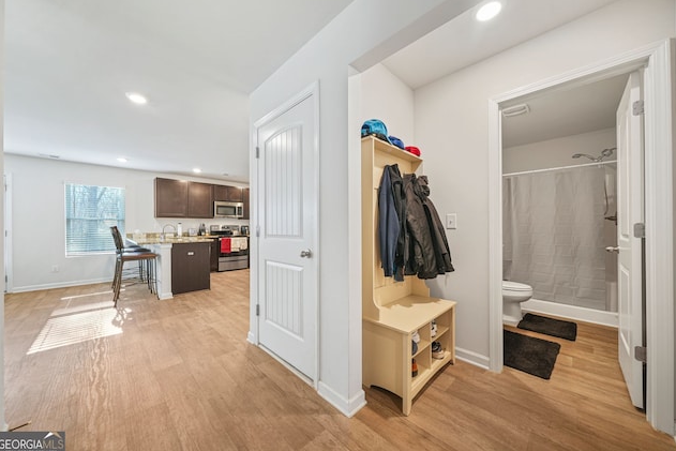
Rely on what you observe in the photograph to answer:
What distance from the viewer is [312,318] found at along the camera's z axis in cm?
160

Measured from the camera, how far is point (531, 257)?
315 centimetres

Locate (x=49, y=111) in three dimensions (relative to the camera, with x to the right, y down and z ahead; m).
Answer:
(-2.89, -1.14, 2.48)

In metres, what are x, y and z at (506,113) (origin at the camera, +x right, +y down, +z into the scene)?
(1.76, -1.18, 2.54)

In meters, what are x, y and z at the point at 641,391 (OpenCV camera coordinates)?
(1.71, 0.93, 1.36)

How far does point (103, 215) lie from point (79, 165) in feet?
3.16

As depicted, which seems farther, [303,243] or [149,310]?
[149,310]

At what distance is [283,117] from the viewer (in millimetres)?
1853

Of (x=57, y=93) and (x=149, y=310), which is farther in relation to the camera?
(x=149, y=310)

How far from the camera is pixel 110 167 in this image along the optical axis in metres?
4.79

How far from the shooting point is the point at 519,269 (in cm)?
322

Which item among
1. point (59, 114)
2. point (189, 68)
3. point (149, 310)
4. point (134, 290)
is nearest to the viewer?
point (189, 68)

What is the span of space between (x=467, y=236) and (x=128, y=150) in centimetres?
480

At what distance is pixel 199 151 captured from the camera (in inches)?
154

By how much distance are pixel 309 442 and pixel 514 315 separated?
249 centimetres

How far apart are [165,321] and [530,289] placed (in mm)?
4017

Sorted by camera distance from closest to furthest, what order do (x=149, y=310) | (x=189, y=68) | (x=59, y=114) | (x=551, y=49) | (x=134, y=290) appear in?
1. (x=551, y=49)
2. (x=189, y=68)
3. (x=59, y=114)
4. (x=149, y=310)
5. (x=134, y=290)

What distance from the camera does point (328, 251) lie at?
4.88 feet

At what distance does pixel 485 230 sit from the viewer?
182 centimetres

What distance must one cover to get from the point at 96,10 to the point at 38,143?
11.4 ft

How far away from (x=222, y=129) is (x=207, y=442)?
3.02 metres

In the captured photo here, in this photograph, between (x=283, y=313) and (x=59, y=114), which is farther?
(x=59, y=114)

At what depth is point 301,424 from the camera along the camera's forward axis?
1.31 metres
